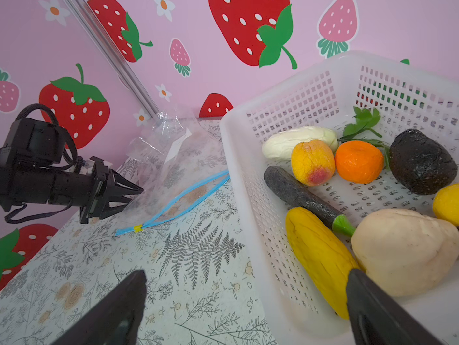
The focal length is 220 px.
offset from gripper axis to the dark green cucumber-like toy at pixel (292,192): right by 0.068 m, then down by 0.093 m
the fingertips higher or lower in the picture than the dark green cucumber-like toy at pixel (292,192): lower
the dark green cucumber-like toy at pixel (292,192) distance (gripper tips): 0.226 m
